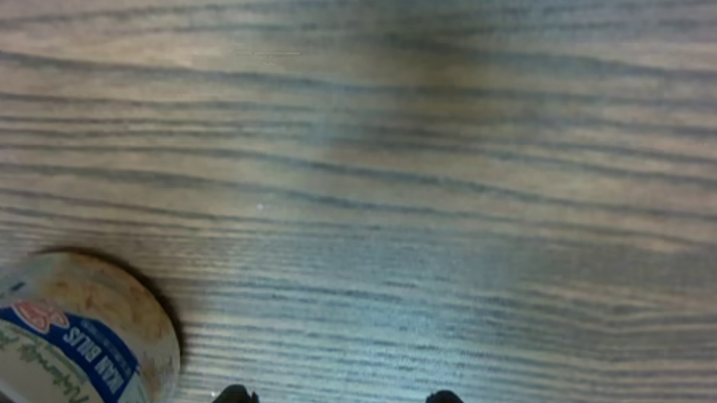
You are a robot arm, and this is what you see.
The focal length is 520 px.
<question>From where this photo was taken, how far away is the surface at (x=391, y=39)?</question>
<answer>The surface at (x=391, y=39) has a depth from the camera of 13.3 centimetres.</answer>
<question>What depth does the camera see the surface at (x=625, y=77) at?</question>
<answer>The range from the camera to the surface at (x=625, y=77) is 13.0 centimetres.</answer>
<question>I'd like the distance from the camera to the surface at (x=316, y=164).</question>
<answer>Relative to the camera, the surface at (x=316, y=164) sits at a depth of 14.5 centimetres.</answer>
